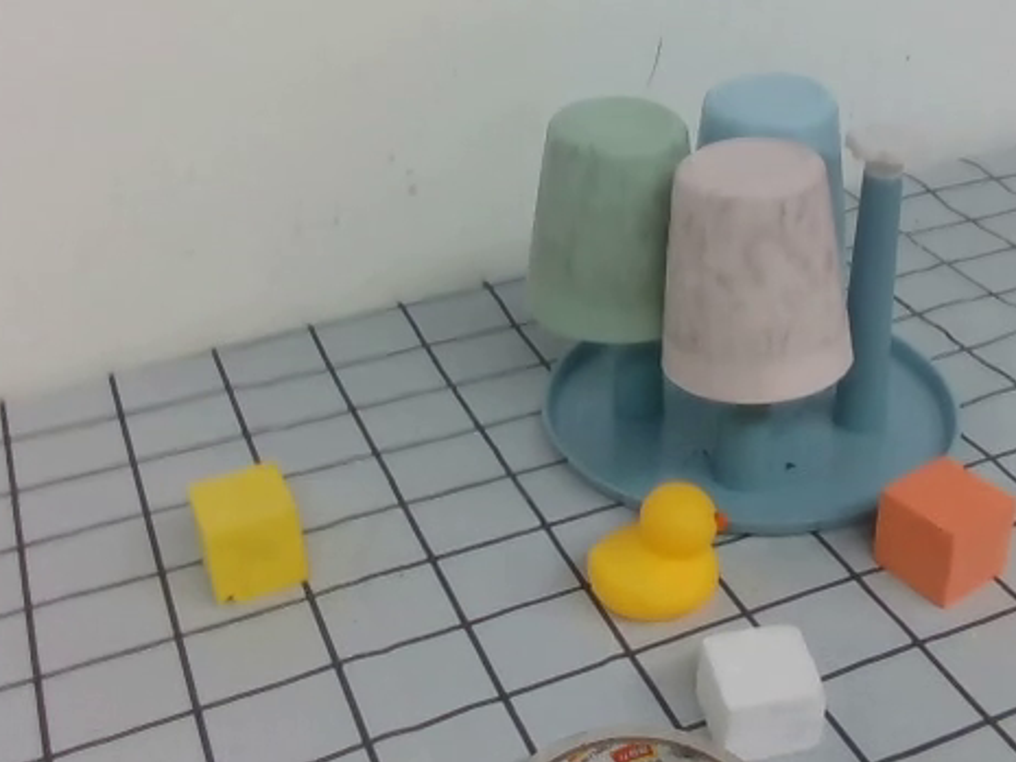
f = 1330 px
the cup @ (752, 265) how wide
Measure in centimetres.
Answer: 6.7 centimetres.
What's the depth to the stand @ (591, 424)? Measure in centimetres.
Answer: 61.3 centimetres.
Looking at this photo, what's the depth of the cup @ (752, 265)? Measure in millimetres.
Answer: 487 millimetres.
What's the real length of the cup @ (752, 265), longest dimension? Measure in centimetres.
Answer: 10.3 centimetres.
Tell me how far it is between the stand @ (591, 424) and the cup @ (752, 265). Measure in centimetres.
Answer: 15.7 centimetres.
